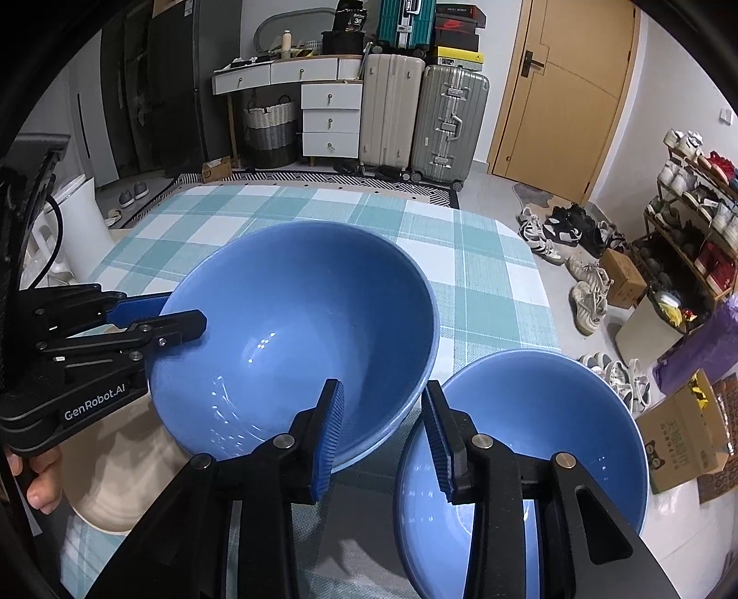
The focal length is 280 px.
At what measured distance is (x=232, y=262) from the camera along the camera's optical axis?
197mm

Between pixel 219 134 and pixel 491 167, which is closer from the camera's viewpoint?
pixel 219 134

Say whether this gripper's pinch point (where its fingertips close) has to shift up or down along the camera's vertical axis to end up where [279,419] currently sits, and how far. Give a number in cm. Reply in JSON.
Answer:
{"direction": "down", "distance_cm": 3.4}

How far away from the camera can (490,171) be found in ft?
6.81

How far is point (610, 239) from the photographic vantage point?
144.0 centimetres

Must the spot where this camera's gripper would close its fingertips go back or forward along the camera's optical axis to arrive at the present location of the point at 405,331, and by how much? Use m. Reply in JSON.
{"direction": "forward", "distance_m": 0.049}

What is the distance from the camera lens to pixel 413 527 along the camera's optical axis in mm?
102

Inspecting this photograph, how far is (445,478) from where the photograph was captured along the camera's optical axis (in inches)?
2.77

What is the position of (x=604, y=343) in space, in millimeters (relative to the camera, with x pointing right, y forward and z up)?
(995, 969, -109)

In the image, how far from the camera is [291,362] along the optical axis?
0.686 ft

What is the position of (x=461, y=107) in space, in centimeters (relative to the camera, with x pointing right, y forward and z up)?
(46.2, 125.5, 122.9)

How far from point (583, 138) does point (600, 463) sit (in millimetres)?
2702

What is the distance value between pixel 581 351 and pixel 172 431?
1.23 metres

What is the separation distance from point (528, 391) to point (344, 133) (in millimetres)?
1859

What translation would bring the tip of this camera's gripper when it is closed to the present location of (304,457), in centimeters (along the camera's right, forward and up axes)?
(-2.3, -5.8, -0.3)

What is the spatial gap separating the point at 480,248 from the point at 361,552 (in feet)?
1.35

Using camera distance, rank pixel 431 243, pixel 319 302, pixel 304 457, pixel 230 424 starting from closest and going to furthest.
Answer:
1. pixel 304 457
2. pixel 230 424
3. pixel 319 302
4. pixel 431 243

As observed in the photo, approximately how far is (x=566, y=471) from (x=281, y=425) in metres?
0.17

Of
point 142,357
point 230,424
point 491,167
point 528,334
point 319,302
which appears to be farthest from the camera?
point 491,167

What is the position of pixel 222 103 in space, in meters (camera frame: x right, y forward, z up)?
(-1.201, 1.398, 1.619)

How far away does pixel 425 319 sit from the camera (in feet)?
0.53

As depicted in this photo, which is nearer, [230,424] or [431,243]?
[230,424]

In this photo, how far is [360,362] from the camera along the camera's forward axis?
0.20 meters

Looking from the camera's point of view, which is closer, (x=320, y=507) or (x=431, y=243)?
(x=320, y=507)

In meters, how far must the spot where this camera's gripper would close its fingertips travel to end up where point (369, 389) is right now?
0.06

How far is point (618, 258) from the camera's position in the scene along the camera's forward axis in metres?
1.12

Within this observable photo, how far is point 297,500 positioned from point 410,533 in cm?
6.7
